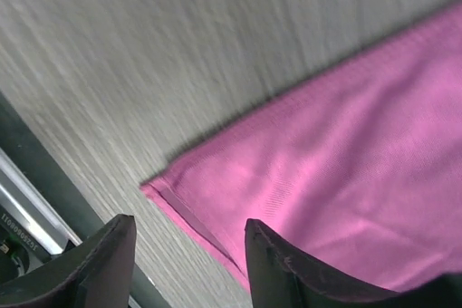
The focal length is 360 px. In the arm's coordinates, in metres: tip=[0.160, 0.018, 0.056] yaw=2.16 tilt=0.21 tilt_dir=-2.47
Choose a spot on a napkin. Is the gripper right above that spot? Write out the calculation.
Napkin: pixel (340, 172)
Spot straight below the gripper: (190, 161)
Offset right in the image ~ 0.080 m
Offset up in the image ~ -0.005 m
Image right, in the arm's axes = (cos(yaw), sin(yaw)) = (cos(2.16), sin(2.16)) = (-0.556, 0.831)
Image up, in the arm's axes = (-sin(yaw), cos(yaw)) = (-0.831, -0.556)
Move = offset right * image right + offset up * image up = 0.080 * (-0.556, 0.831) + (-0.005) * (-0.831, -0.556) = (-0.040, 0.069) m
New position = tip + move = (0.160, 0.018) + (-0.040, 0.069) = (0.120, 0.087) m
Distance to move = sqrt((-0.040)**2 + 0.069**2) = 0.080 m
Lined up (within 0.02 m)? 0.080 >= 0.02, so no
